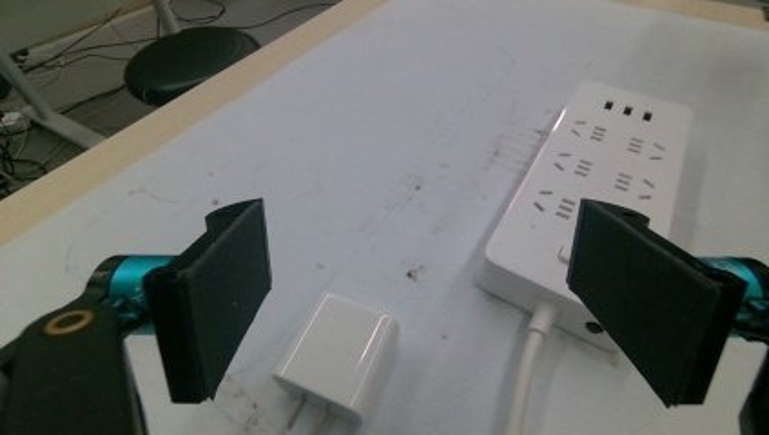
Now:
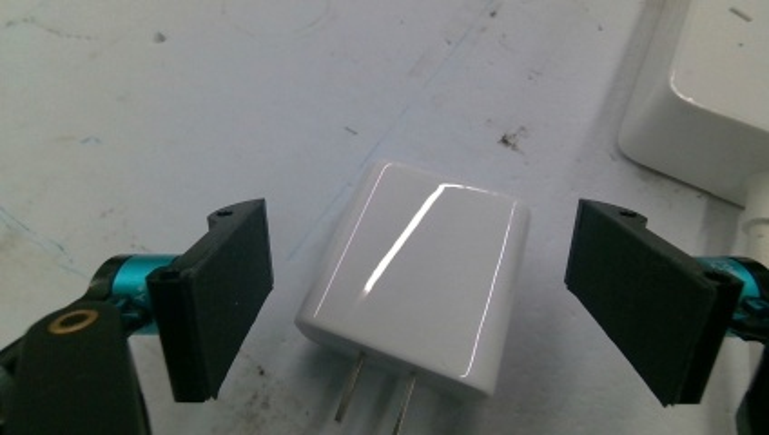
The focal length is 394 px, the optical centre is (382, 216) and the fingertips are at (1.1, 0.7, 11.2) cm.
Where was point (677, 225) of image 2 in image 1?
[501, 330]
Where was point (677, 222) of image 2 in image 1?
[502, 327]
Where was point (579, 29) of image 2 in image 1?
[470, 199]
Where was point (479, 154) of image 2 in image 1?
[392, 283]
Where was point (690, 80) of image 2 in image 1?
[497, 248]
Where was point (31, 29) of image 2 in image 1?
[143, 196]
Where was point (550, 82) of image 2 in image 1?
[445, 235]
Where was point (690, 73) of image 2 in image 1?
[498, 244]
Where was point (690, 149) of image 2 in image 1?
[505, 285]
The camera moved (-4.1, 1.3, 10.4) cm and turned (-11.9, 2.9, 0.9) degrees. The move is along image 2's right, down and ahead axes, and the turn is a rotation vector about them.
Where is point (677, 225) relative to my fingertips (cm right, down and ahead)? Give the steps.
In image 1: (501, 330)
Lens distortion: small
Corrected for the turn = (501, 330) rotated by (11.9, -2.9, -0.9) degrees = (477, 243)
Parallax in x = 477 - 677 = -200 px
Pixels from centre = 477 - 382 = 95 px
Depth = (focal length * move right - pixels from centre * move ahead) / parallax = (394 * (-4.1) - 95 * 10.4) / (-200) = (-1615.4 - 988) / (-200) = -2603.4 / (-200) = 13.0 cm
Right of the camera = (x - centre x) * depth / focal length = (677 - 382) * 13.0 / 394 = 9.7 cm
Down from the camera = (y - centre y) * depth / focal length = (225 - 216) * 13.0 / 394 = 0.3 cm
From the fingertips = (right, down, depth) - fingertips = (9.7, 0.3, 13.0) - (1.1, 0.7, 11.2) = (8.6, -0.4, 1.8) cm
Between the fingers? no
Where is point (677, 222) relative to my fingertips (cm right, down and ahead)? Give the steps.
In image 1: (502, 327)
Lens distortion: small
Corrected for the turn = (502, 327) rotated by (11.9, -2.9, -0.9) degrees = (478, 240)
Parallax in x = 478 - 677 = -199 px
Pixels from centre = 478 - 382 = 96 px
Depth = (focal length * move right - pixels from centre * move ahead) / parallax = (394 * (-4.1) - 96 * 10.4) / (-199) = (-1615.4 - 998.4) / (-199) = -2613.8 / (-199) = 13.1 cm
Right of the camera = (x - centre x) * depth / focal length = (677 - 382) * 13.1 / 394 = 9.8 cm
Down from the camera = (y - centre y) * depth / focal length = (222 - 216) * 13.1 / 394 = 0.2 cm
From the fingertips = (right, down, depth) - fingertips = (9.8, 0.2, 13.1) - (1.1, 0.7, 11.2) = (8.7, -0.5, 1.9) cm
Between the fingers? no
